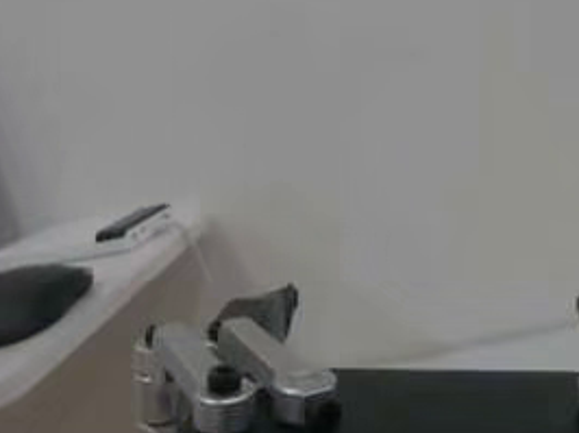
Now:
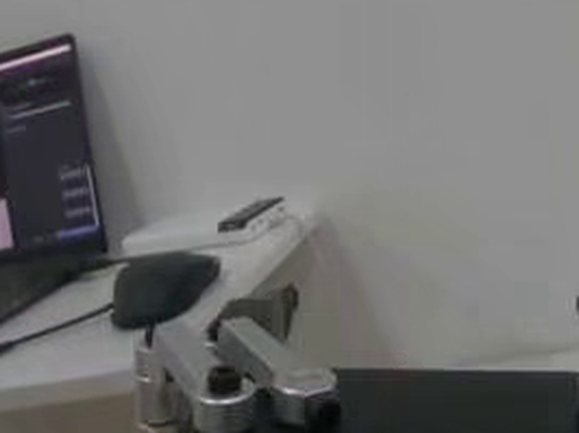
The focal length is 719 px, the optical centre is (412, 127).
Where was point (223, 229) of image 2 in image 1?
[101, 239]
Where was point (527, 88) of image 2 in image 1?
[415, 87]
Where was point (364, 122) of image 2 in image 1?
[251, 125]
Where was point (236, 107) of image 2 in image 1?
[116, 111]
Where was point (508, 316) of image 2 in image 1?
[401, 317]
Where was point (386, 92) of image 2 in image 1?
[273, 93]
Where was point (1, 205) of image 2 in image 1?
out of view
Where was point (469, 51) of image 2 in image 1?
[355, 50]
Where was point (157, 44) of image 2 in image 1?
[30, 46]
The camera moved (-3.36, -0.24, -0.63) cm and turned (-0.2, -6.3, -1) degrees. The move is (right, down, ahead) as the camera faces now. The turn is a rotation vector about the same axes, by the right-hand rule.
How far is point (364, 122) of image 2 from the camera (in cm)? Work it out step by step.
Same point in image 1: (251, 125)
Lens distortion: small
Corrected for the turn = (251, 125) rotated by (0.2, 6.3, 1) degrees = (332, 120)
Shift in x = 332 - 364 = -32 px
Pixels from centre = 332 - 412 = -80 px
Depth = (focal length × move right - pixels from centre × move ahead) / shift = (719 × (-3.36) - (-80) × (-0.63)) / (-32) = (-2415.84 - 50.4) / (-32) = -2466.24 / (-32) = 77.1 cm
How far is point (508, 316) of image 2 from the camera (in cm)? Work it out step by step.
Same point in image 1: (401, 317)
Lens distortion: small
Corrected for the turn = (401, 317) rotated by (0.2, 6.3, 1) degrees = (477, 316)
Shift in x = 477 - 508 = -31 px
Pixels from centre = 477 - 412 = 65 px
Depth = (focal length × move right - pixels from centre × move ahead) / shift = (719 × (-3.36) - 65 × (-0.63)) / (-31) = (-2415.84 - (-40.95)) / (-31) = -2374.89 / (-31) = 76.6 cm
